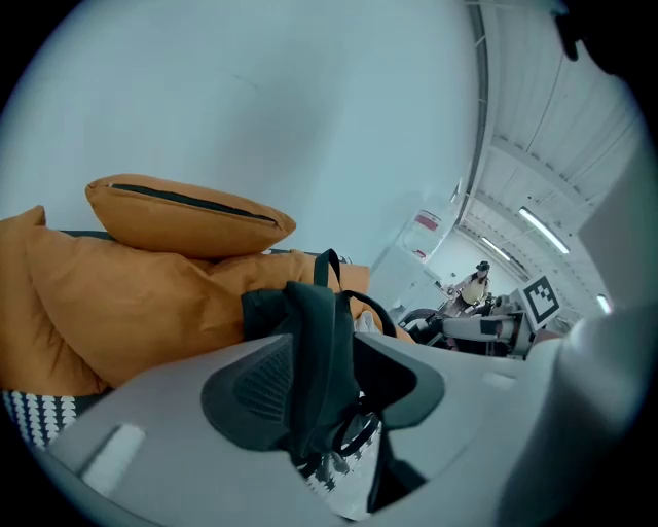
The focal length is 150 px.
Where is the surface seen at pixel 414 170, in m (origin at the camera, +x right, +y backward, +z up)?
(0.516, -0.767, 0.536)

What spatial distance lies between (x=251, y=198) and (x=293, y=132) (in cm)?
19.8

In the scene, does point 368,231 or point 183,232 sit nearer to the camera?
point 183,232

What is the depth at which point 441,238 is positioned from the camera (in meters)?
0.97

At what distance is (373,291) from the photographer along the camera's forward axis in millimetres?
1196

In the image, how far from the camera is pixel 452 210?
0.90 m

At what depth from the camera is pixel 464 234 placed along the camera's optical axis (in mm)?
4371

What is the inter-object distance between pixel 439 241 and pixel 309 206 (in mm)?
1004

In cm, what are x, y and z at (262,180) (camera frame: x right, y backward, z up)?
(-16.2, -34.9, 20.3)

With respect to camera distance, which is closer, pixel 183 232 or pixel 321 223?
pixel 183 232

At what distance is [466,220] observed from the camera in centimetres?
410.5

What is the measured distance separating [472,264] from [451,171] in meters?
4.87

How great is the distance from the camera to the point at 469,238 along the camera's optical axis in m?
4.26

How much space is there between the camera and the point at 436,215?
942 mm

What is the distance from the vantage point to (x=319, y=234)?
60.7cm

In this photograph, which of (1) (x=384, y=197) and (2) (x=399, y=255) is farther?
(2) (x=399, y=255)

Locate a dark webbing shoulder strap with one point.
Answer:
(374,306)

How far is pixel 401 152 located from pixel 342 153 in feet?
1.24
